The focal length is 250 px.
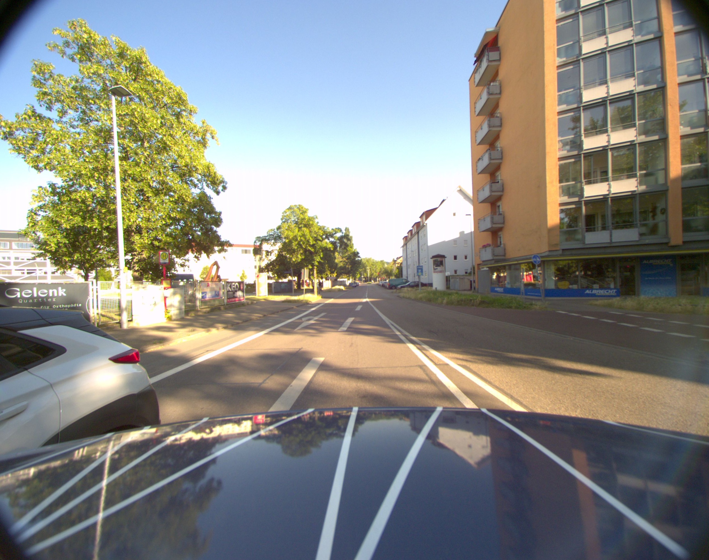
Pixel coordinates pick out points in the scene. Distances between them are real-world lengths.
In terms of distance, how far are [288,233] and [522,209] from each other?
766 inches

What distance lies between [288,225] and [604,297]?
25050 millimetres

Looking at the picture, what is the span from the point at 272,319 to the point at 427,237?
133ft

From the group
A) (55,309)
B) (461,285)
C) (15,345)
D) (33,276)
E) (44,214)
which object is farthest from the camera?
(33,276)

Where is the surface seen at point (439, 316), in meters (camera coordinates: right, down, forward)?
(3.99, 1.61, 11.81)

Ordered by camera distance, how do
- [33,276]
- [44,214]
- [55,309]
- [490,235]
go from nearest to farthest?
1. [55,309]
2. [44,214]
3. [490,235]
4. [33,276]

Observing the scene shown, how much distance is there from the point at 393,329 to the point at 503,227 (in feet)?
59.1

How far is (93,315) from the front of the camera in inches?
331

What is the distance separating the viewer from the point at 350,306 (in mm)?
17950

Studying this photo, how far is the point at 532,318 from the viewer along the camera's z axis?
406 inches

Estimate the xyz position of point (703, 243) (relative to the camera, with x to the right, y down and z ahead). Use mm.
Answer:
(17949, -2036, 12847)

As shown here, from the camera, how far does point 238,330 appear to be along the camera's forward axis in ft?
32.4

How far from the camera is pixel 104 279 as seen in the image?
65.8m

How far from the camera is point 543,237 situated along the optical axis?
16.4 meters

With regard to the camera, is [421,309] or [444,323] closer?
[444,323]

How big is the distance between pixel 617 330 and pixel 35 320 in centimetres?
1768

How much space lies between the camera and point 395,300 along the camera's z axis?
21.4 m

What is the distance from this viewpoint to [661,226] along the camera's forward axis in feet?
45.1

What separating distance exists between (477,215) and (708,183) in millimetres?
14824

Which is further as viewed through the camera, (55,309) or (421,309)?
(421,309)

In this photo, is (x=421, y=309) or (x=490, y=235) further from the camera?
(x=490, y=235)

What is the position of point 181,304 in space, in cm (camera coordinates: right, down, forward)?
(-819, 103, 1171)

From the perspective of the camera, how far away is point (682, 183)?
42.9 ft
